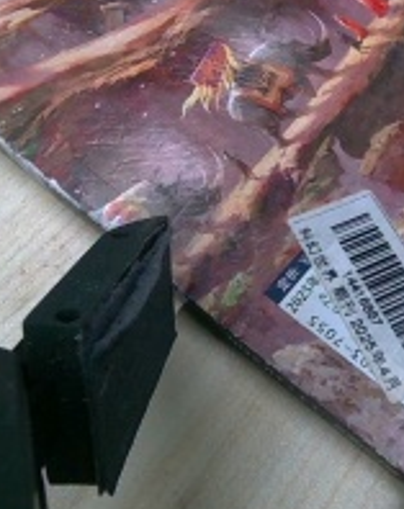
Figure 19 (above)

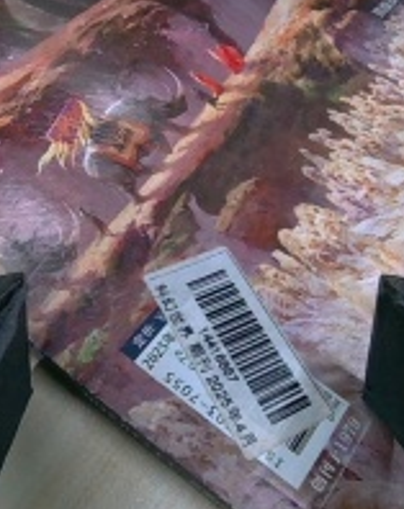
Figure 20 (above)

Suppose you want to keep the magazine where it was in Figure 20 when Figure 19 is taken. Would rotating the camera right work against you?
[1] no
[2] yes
1
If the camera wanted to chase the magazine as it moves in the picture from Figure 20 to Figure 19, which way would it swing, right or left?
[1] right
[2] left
1
